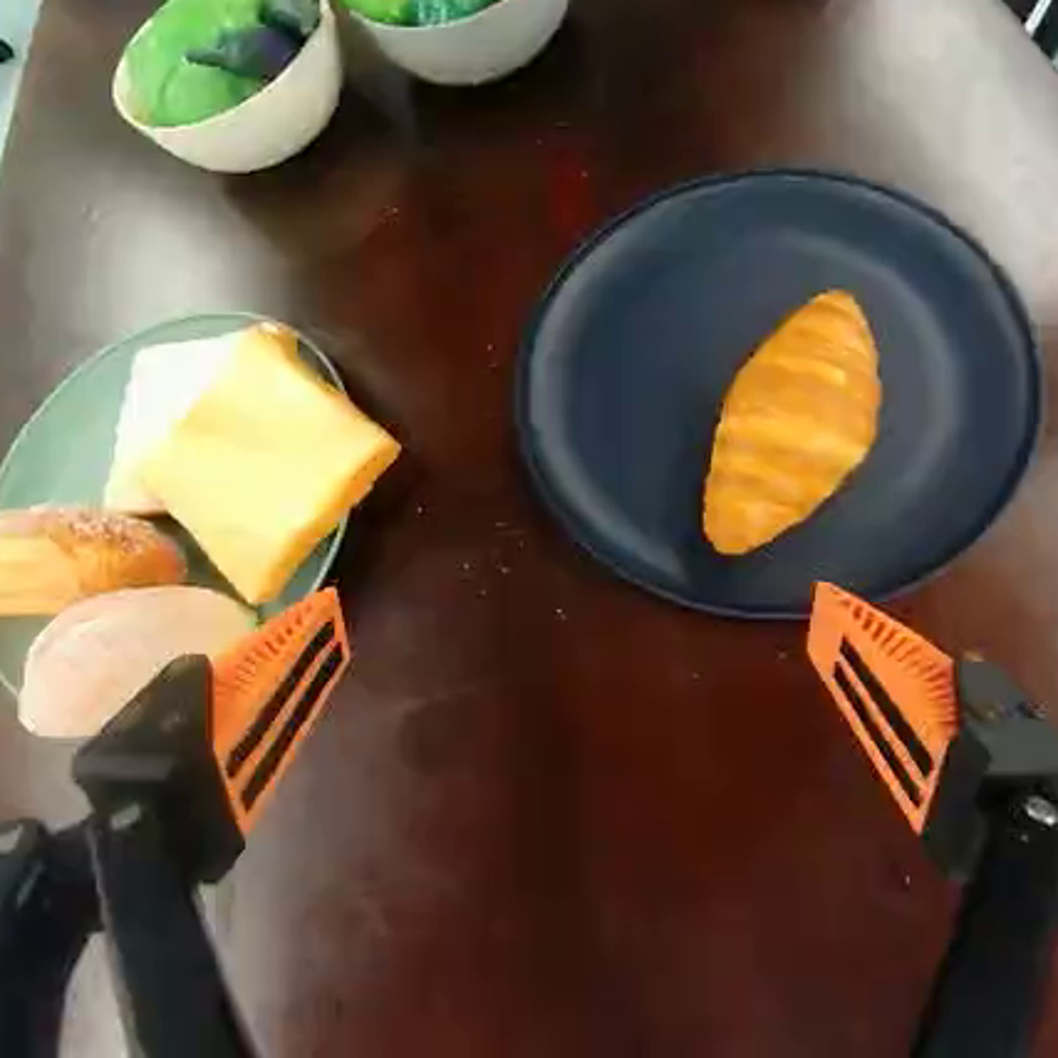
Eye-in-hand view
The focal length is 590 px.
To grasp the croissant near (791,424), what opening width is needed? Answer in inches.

Close to 2.7 inches.

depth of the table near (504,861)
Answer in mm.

Its depth is about 269 millimetres.

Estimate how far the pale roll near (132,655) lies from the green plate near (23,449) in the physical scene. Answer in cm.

Straight line: 21.4 centimetres.

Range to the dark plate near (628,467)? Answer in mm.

It's about 313 millimetres away.

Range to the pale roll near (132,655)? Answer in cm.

Roughly 27.5 centimetres from the viewpoint.

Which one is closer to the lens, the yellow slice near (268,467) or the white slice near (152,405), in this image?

Looks like the yellow slice.

